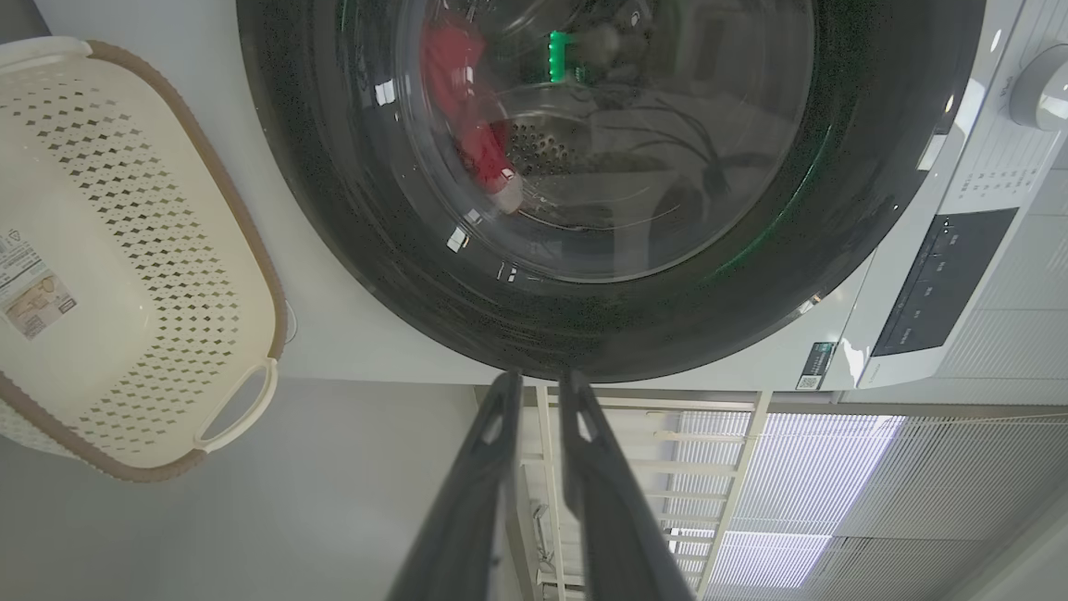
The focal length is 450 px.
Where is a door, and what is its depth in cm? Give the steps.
Position in the image: (336, 219)
Opposite edges: (288, 184), (918, 184)
Span in the image = 918 - 288 = 630 px
Real span ≈ 46.2 cm
Depth = focal length * real span / span in the image = 450 * 46.2 / 630 = 33.0 cm
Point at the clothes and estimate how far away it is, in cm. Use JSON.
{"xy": [465, 107], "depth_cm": 41.0}
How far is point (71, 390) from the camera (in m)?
0.371
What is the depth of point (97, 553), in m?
0.390
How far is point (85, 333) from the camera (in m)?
0.386
